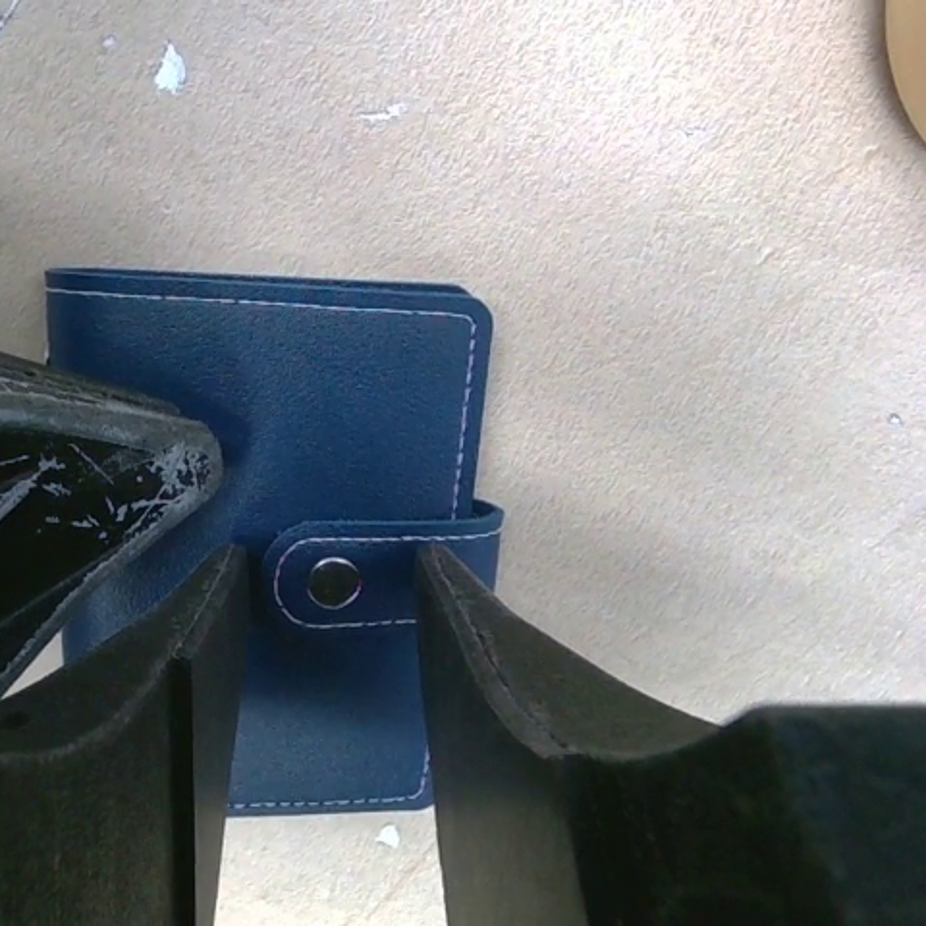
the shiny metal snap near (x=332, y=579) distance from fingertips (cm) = 0.5
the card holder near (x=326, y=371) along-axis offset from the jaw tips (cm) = 2.5
